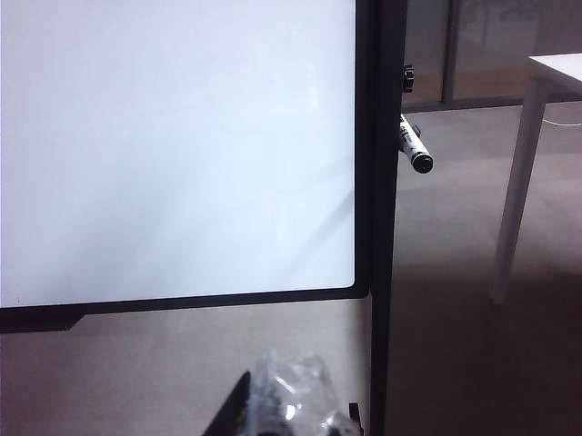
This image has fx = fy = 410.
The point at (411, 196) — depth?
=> 2.09m
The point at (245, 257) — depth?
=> 0.44m
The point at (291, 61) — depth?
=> 0.34m
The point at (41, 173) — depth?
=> 0.39m
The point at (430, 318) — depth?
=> 1.38m
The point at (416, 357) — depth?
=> 1.25m
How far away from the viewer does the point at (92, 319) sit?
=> 1.50m
